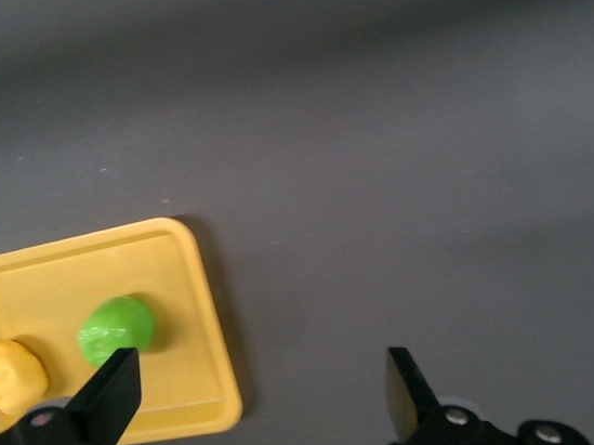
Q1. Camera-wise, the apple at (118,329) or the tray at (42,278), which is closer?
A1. Of the apple at (118,329) and the tray at (42,278), the camera is closer to the apple.

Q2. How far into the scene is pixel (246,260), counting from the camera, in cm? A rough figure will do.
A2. The camera depth at pixel (246,260) is 48 centimeters.

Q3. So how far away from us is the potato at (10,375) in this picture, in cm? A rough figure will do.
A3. The depth of the potato at (10,375) is 47 centimeters.

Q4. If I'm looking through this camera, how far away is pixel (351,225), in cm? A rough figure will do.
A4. The picture puts pixel (351,225) at a depth of 46 centimeters.

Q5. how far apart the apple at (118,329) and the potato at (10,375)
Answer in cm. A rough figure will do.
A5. The direct distance between the apple at (118,329) and the potato at (10,375) works out to 16 centimeters.

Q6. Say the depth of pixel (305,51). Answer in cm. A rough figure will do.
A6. Measured from the camera, pixel (305,51) is 43 centimeters away.

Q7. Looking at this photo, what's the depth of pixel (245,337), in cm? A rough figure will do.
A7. Measured from the camera, pixel (245,337) is 50 centimeters away.

